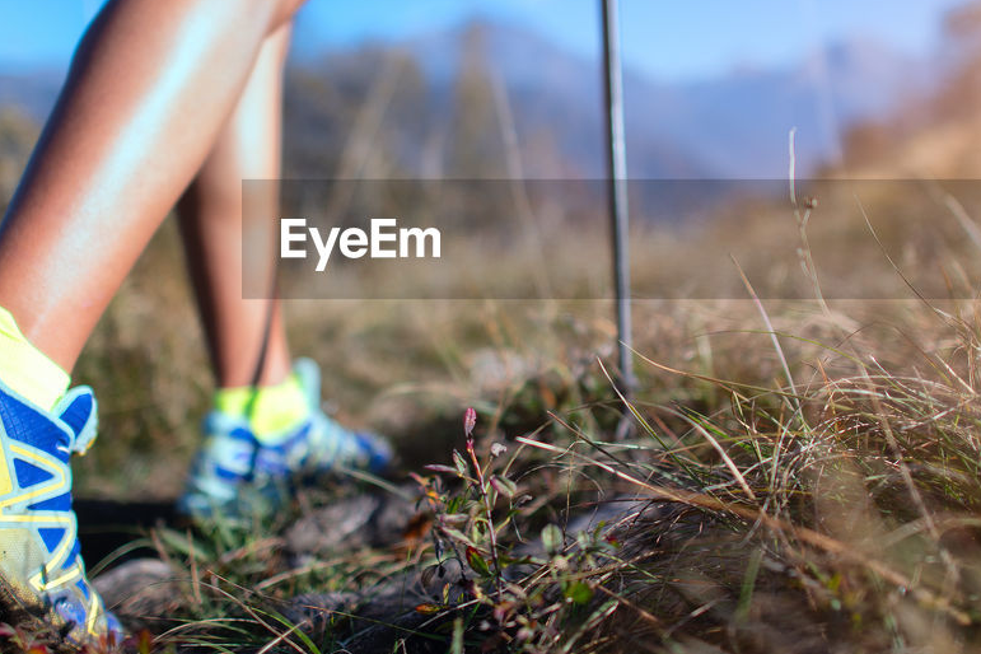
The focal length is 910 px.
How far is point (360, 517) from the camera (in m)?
1.410
